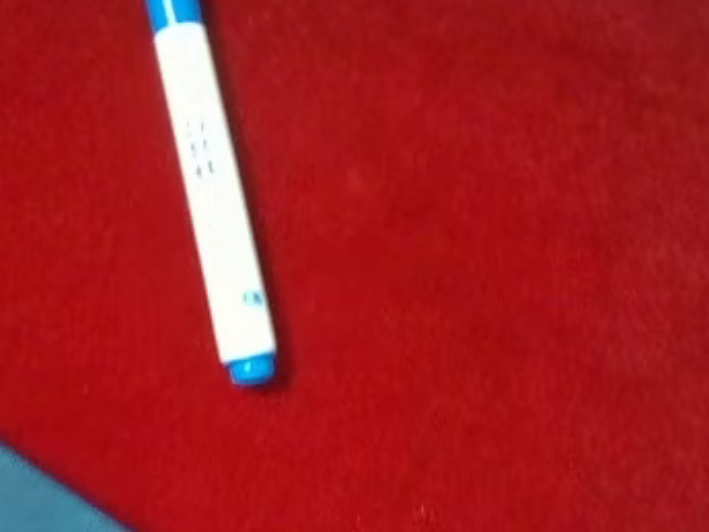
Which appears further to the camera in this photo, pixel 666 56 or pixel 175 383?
pixel 666 56

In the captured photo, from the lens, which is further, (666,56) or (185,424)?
(666,56)

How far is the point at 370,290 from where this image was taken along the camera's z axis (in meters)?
0.383

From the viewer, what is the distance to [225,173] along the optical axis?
1.190 feet

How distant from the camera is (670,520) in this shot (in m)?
0.389

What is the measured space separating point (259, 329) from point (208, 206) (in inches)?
1.54

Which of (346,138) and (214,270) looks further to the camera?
(346,138)

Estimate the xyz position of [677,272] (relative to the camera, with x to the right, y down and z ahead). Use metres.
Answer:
(0.101, 0.002, 0.404)

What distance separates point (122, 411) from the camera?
0.360 meters

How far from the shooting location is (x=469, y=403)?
0.382 metres

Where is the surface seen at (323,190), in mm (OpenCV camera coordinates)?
(-10, -23, 385)

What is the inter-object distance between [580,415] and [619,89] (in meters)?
0.106

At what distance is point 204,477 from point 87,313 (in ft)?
0.197

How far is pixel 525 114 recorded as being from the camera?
0.403 metres

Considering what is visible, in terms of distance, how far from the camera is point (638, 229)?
0.404 meters

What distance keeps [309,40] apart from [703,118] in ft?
0.425

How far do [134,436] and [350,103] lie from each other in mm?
123

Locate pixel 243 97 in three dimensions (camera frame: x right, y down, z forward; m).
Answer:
(-0.034, -0.052, 0.385)

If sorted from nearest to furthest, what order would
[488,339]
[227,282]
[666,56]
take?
[227,282] → [488,339] → [666,56]

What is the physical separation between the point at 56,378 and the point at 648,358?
0.183 metres

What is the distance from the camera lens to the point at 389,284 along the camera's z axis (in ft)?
1.260

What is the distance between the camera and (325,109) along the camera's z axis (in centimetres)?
39.0

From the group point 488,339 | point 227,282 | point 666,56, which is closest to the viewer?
point 227,282
